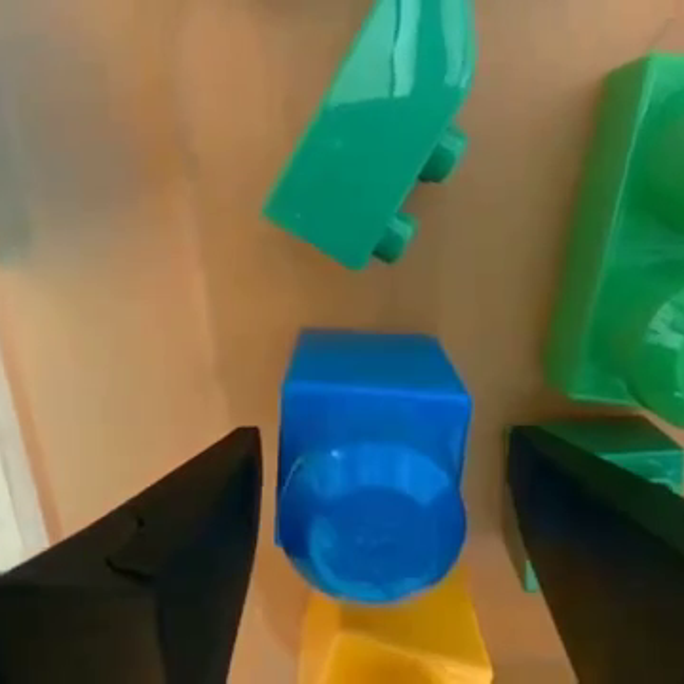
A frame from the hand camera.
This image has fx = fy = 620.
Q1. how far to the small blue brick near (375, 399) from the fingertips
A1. About 21 mm.

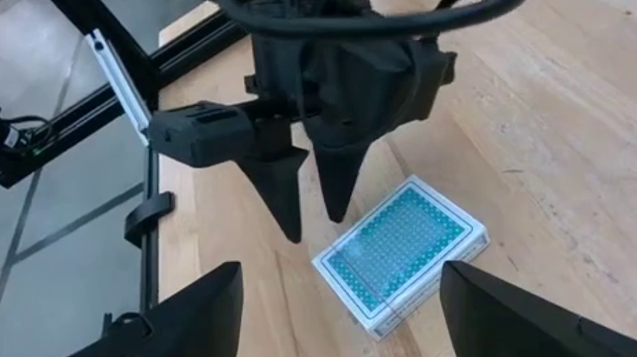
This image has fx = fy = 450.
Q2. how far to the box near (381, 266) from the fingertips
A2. About 169 mm.

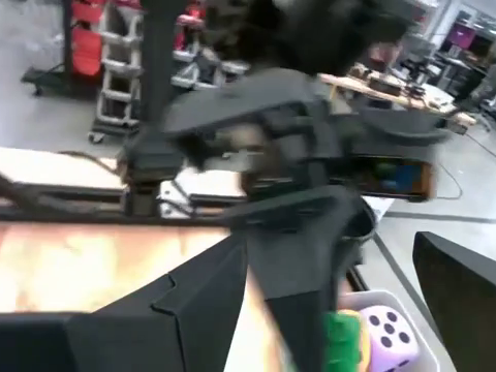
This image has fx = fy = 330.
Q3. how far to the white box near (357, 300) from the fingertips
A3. About 427 mm.

